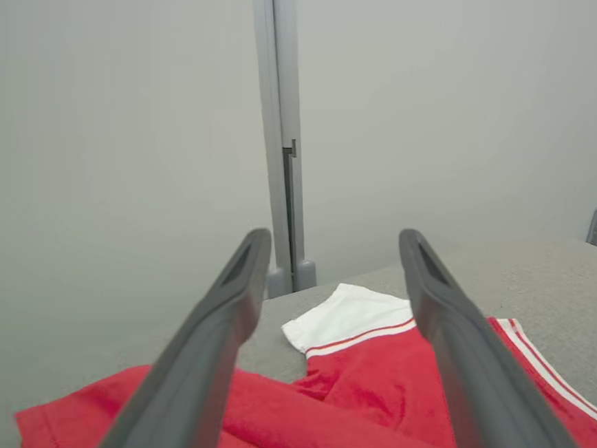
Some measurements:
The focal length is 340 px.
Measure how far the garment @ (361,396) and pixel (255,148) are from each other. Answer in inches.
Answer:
I'd say 18.0 in.
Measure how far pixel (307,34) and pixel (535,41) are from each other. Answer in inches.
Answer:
I'd say 20.6 in.
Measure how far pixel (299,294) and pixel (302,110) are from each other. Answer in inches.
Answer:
I'd say 13.4 in.
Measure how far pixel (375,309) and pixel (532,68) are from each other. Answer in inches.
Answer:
I'd say 27.8 in.
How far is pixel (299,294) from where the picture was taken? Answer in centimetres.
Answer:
Depth: 42.3 cm.
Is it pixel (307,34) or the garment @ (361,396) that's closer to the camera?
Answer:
The garment @ (361,396) sits closer.
